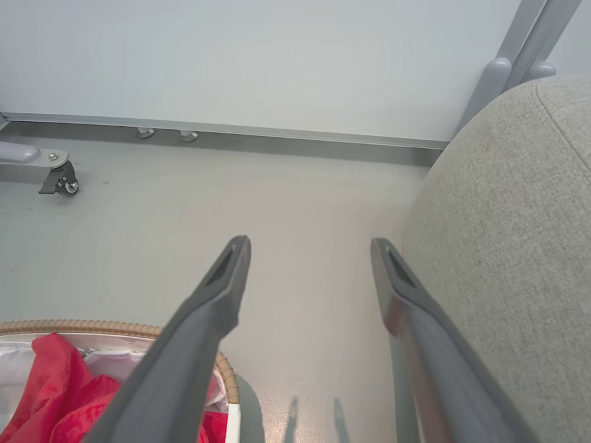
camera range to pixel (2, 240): 491 mm
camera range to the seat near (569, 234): 150 mm
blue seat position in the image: Not in frame
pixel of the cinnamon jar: No cinnamon jar in view
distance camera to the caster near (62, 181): 521 mm
